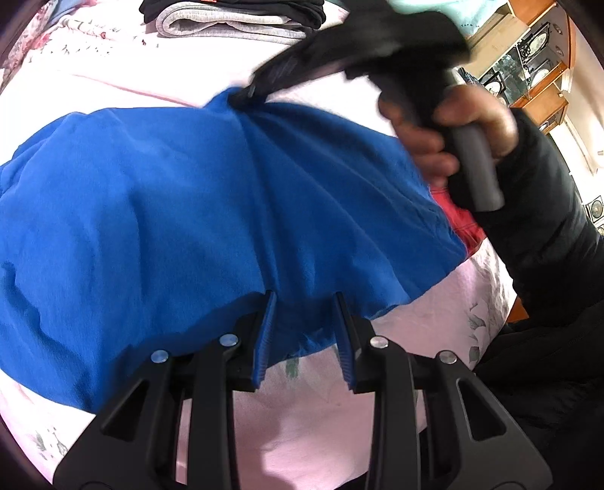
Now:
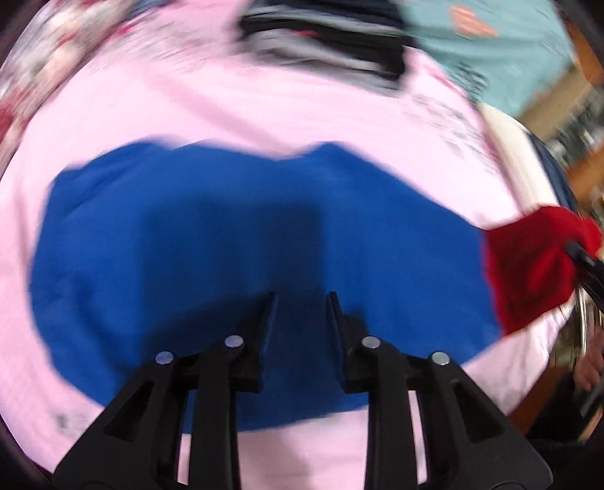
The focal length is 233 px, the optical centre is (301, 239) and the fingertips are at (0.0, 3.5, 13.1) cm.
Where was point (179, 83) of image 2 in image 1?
[91, 65]
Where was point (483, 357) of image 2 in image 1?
[452, 278]
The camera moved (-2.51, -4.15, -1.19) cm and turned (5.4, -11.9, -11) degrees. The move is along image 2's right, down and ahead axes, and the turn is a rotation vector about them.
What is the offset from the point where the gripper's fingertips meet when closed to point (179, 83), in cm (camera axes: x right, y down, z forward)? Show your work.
Match in image 1: (91, 65)
Lens distortion: too large to triangulate
Depth by eye ≈ 19.6 cm
Right of the camera ≈ -14.1 cm
Down from the camera ≈ -18.0 cm
Offset = (right, down, depth) - fingertips = (-14.1, -18.0, 19.6) - (0.0, 3.5, 13.1) = (-14.1, -21.5, 6.5) cm
Between the fingers? no
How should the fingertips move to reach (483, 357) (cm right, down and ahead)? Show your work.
Match in image 1: (452, 278)
Lens distortion: too large to triangulate
Depth by eye ≈ 17.2 cm
Right of the camera ≈ 20.3 cm
Down from the camera ≈ 13.2 cm
Offset = (right, down, depth) - fingertips = (20.3, 13.2, 17.2) - (0.0, 3.5, 13.1) = (20.3, 9.7, 4.1) cm
Between the fingers? no
